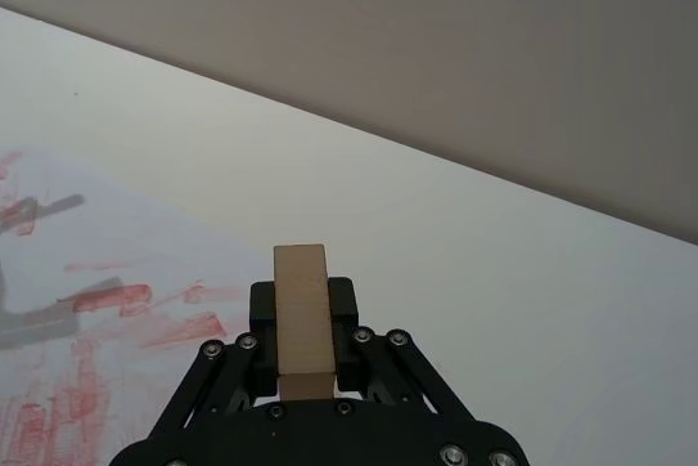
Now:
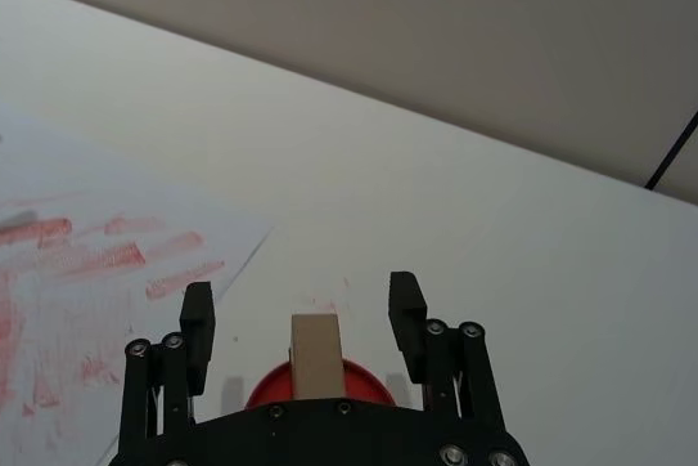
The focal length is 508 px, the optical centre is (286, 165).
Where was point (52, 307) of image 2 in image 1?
[136, 380]
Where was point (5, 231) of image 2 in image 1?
[88, 297]
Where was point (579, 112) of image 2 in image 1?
[674, 179]
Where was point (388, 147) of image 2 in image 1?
[466, 211]
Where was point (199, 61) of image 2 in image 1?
[268, 118]
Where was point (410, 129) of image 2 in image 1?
[487, 192]
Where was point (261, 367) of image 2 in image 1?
hidden
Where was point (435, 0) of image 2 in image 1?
[515, 64]
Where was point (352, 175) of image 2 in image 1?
[430, 242]
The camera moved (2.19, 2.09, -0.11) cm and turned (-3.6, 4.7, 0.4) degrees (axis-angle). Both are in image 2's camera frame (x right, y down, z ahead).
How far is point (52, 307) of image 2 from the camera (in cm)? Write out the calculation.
Same point in image 1: (136, 380)
Lens distortion: small
Without the rotation = (136, 380) rotated by (3.6, -4.7, -0.4) degrees = (95, 350)
Disparity in x = 95 - 52 = 43 px
Pixels from centre = 95 - 286 = -191 px
Depth = (focal length * move right - pixels from centre * move ahead) / disparity = (508 * 2.19 - (-191) * (-0.11)) / 43 = (1112.52 - 21.01) / 43 = 1091.51 / 43 = 25.4 cm
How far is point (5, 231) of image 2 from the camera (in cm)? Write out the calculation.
Same point in image 1: (88, 297)
Lens distortion: small
Without the rotation = (88, 297) rotated by (3.6, -4.7, -0.4) degrees = (42, 269)
Disparity in y = 269 - 231 = 38 px
Pixels from centre = 269 - 165 = 104 px
Depth = (focal length * move down - pixels from centre * move ahead) / disparity = (508 * 2.09 - 104 * (-0.11)) / 38 = (1061.72 - (-11.44)) / 38 = 1073.16 / 38 = 28.2 cm
